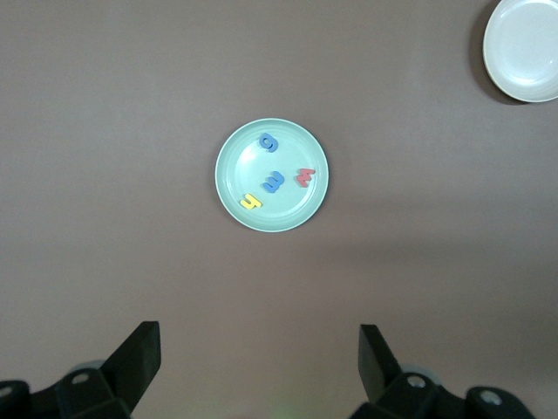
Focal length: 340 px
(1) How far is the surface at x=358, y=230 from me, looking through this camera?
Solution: 642 mm
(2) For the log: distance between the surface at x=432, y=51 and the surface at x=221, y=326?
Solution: 644 mm
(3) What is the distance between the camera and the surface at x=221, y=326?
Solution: 667 mm
